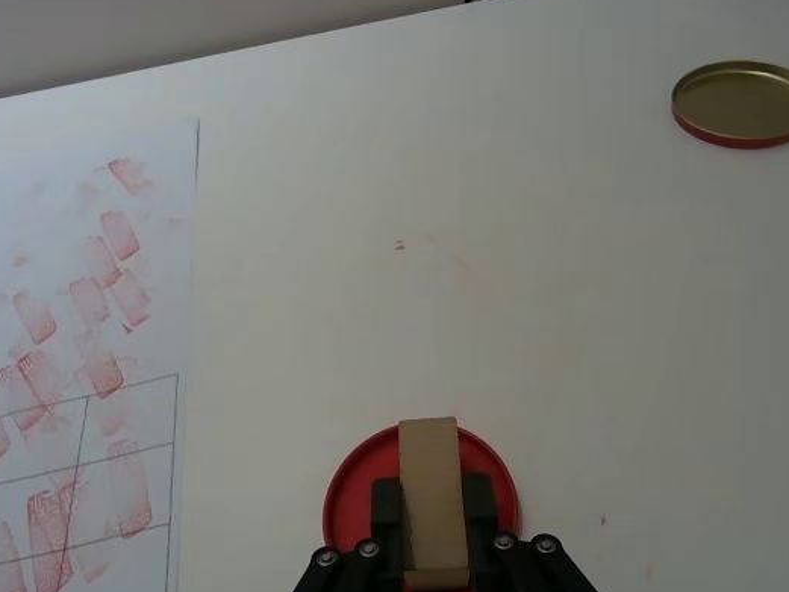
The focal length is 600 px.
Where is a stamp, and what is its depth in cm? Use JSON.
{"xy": [432, 488], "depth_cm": 17.1}
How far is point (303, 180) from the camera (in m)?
0.295
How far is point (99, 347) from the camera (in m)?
0.268
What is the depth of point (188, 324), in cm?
26.7
